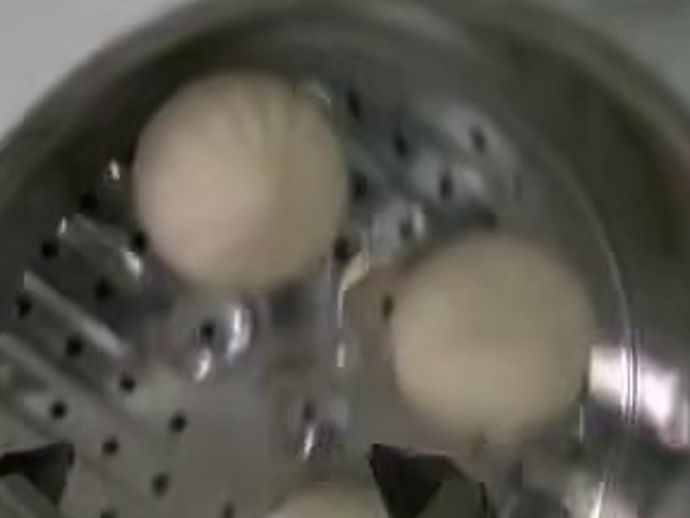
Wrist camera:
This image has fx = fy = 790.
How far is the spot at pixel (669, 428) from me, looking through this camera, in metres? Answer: 0.324 m
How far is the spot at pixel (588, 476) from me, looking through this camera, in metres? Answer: 0.338 m
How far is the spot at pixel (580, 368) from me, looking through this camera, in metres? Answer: 0.314 m
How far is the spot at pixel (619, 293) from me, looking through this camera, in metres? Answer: 0.334 m
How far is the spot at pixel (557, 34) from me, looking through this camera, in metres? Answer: 0.274 m
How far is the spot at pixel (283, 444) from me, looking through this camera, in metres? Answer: 0.317 m
